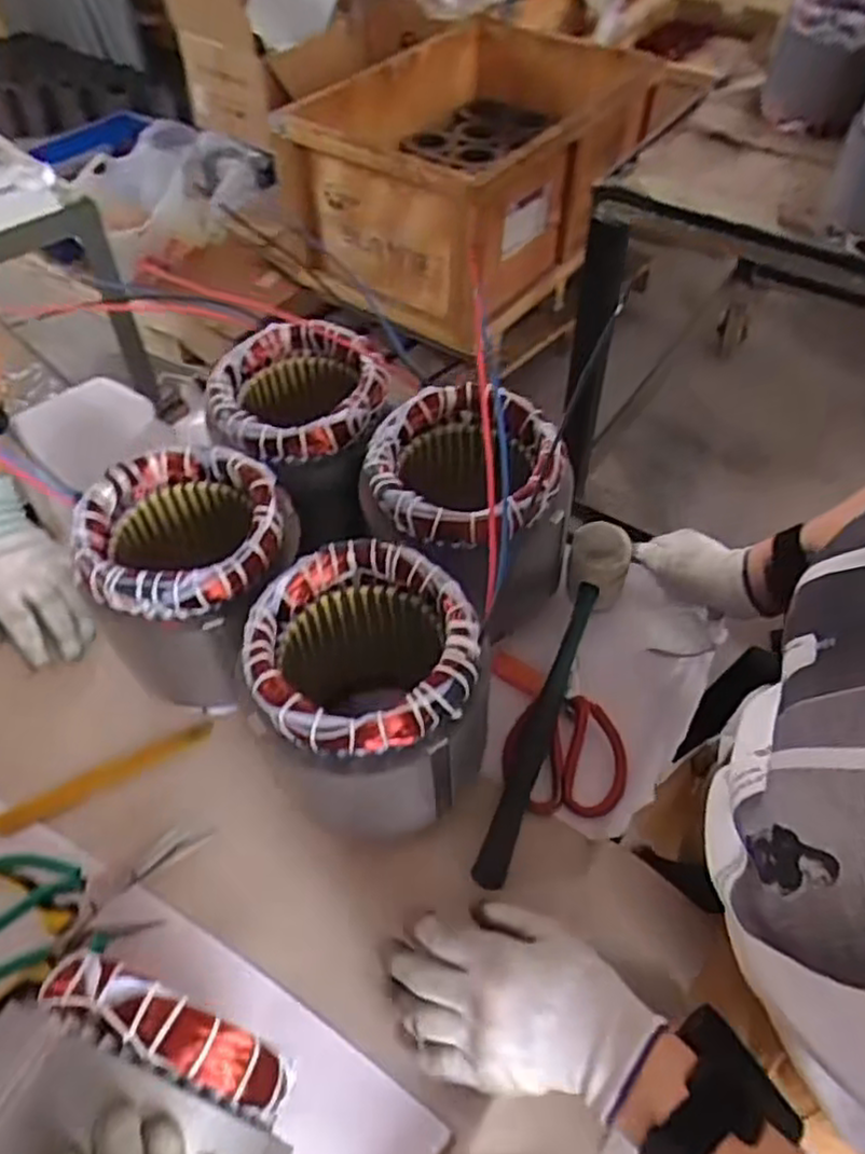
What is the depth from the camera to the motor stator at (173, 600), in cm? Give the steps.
Edge pixels: (213, 445), (213, 715)
Actual span across the line of sight ≈ 20.0 cm
Span in the image = 715 - 445 = 270 px
Focal length ≈ 770 px
Distance = focal length × actual span / span in the image = 770 × 20.0 / 270 = 57.0 cm
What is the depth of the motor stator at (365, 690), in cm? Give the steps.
Edge pixels: (368, 538), (368, 839)
Actual span across the line of sight ≈ 20.0 cm
Span in the image = 839 - 538 = 301 px
Distance = focal length × actual span / span in the image = 770 × 20.0 / 301 = 51.2 cm
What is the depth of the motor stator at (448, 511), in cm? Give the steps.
Edge pixels: (377, 426), (558, 586)
Actual span across the line of sight ≈ 18.6 cm
Span in the image = √((558 - 377)² + (586 - 426)²) = 242 px
Distance = focal length × actual span / span in the image = 770 × 18.6 / 242 = 59.2 cm
